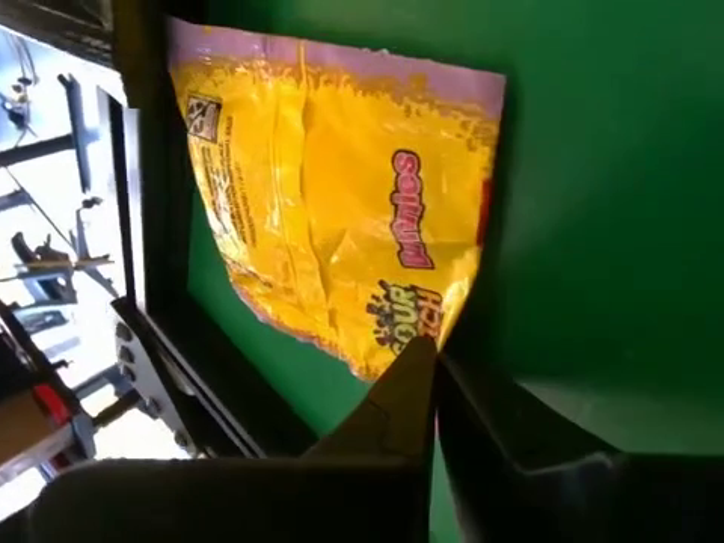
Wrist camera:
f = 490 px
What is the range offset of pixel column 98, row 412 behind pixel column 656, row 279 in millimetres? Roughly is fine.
~1672mm.
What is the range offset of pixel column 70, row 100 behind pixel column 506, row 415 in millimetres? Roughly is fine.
~2381mm.
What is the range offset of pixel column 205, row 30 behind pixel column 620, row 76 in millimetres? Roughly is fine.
~36mm.
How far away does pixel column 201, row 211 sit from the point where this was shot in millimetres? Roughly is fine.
~148mm.
